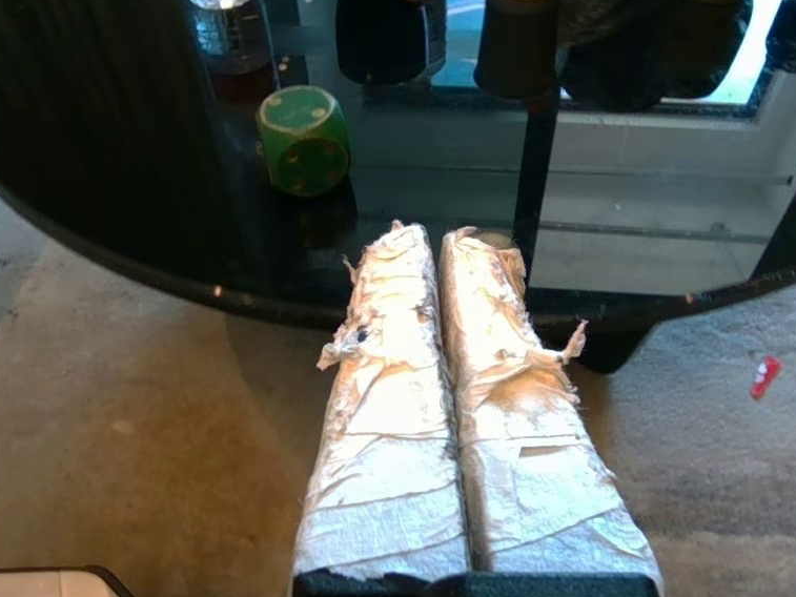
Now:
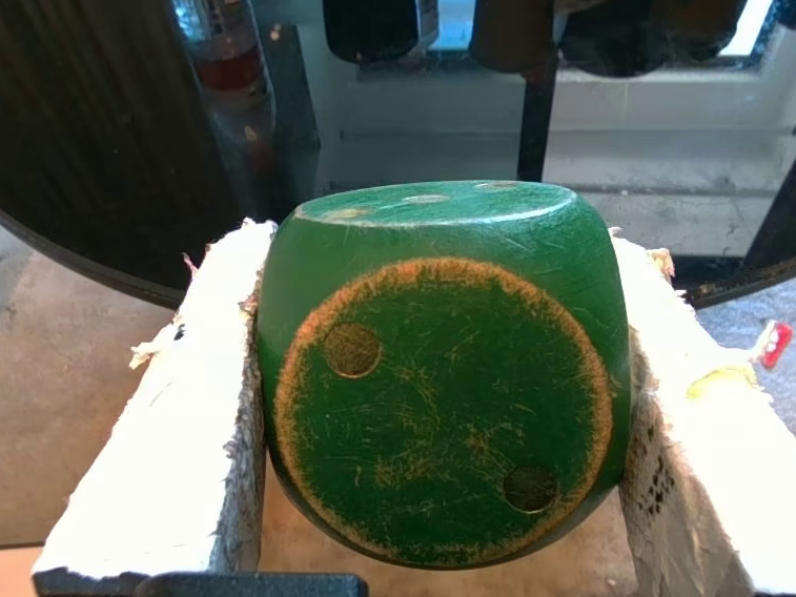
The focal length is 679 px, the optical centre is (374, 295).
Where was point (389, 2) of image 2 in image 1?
[399, 28]
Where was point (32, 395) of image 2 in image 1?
[29, 397]
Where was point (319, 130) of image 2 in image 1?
hidden
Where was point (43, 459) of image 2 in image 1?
[37, 460]
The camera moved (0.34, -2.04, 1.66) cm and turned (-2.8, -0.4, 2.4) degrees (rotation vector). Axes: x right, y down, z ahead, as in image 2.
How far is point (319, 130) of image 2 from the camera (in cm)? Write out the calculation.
Same point in image 1: hidden, so can't triangulate
Depth ≈ 45.5 cm
